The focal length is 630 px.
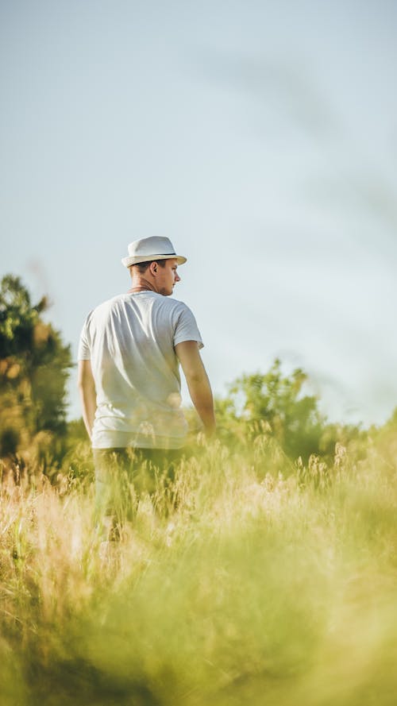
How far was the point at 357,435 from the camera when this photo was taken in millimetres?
3635

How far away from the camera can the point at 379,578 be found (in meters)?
2.33

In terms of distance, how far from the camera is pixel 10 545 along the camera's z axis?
287cm

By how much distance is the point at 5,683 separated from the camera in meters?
2.00

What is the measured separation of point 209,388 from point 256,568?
89cm

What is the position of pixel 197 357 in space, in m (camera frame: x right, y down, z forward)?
(-0.01, 0.02, 2.94)

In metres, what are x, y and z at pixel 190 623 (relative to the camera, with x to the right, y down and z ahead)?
(-0.03, 0.94, 2.19)

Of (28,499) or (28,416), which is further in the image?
(28,416)

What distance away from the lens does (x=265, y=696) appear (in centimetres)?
194

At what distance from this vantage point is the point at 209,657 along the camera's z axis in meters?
2.08

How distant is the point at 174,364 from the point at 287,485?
87 centimetres

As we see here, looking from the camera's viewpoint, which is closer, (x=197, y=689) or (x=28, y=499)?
(x=197, y=689)

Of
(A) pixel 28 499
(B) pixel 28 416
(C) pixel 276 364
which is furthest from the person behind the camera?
(C) pixel 276 364

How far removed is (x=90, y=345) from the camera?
3.22m

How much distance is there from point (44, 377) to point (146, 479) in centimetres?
972

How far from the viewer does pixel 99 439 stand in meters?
3.03

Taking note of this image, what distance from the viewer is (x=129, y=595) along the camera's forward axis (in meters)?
2.32

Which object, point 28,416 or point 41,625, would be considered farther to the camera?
point 28,416

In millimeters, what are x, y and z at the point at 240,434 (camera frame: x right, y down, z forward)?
(238, 462, 3582)

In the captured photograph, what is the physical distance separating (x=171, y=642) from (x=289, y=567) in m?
0.53

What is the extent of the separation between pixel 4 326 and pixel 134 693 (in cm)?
1116

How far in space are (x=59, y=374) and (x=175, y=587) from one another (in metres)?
10.1

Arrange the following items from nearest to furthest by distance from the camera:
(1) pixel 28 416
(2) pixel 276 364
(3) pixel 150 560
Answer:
(3) pixel 150 560 → (1) pixel 28 416 → (2) pixel 276 364
